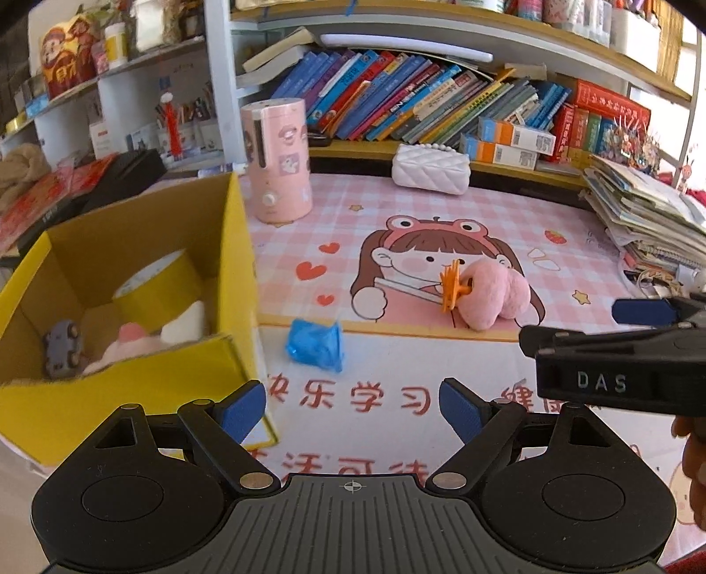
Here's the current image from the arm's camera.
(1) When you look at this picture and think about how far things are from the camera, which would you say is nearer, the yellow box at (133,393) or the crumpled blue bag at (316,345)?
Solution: The yellow box
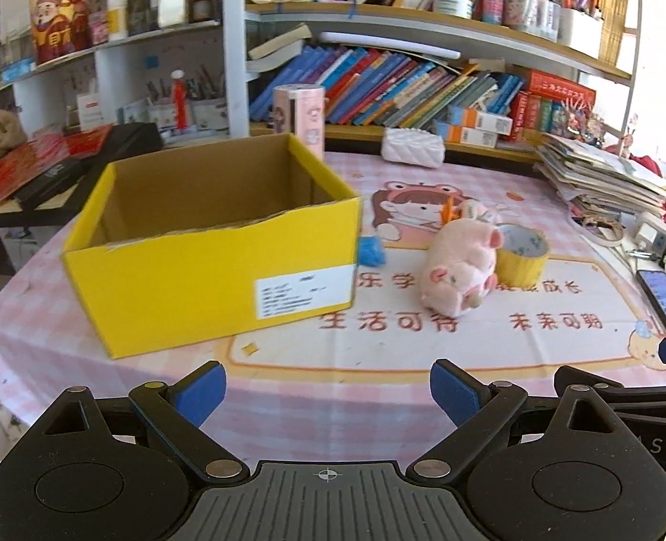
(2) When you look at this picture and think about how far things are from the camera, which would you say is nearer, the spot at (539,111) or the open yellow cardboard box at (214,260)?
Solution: The open yellow cardboard box at (214,260)
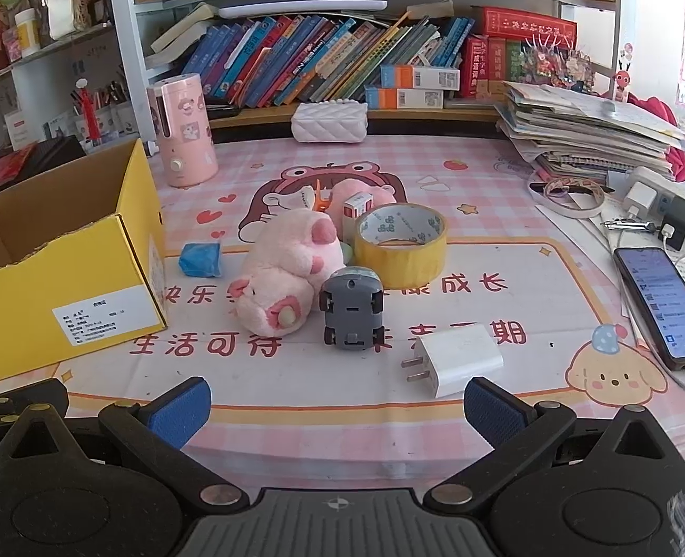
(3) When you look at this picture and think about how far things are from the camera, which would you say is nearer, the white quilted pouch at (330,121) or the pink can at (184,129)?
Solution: The pink can
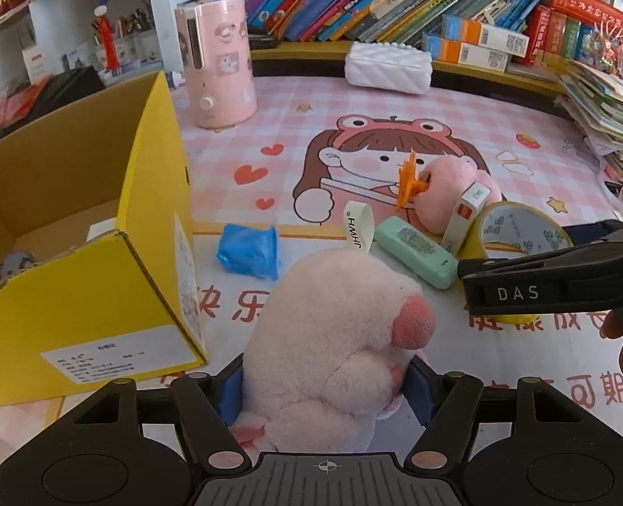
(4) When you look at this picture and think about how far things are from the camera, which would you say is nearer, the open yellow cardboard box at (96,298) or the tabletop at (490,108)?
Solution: The open yellow cardboard box
